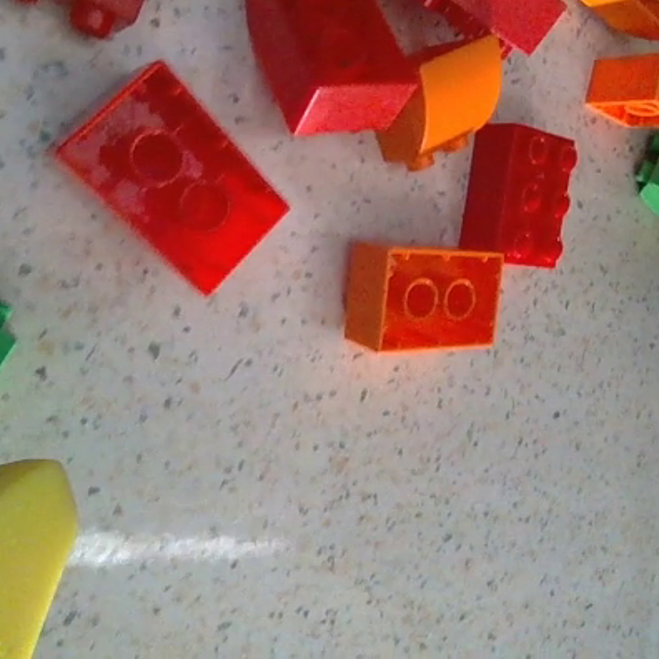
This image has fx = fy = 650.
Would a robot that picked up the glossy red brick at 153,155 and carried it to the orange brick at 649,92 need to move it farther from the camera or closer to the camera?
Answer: farther
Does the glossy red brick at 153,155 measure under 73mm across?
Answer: Yes.
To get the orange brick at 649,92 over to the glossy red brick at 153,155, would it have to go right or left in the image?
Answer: left
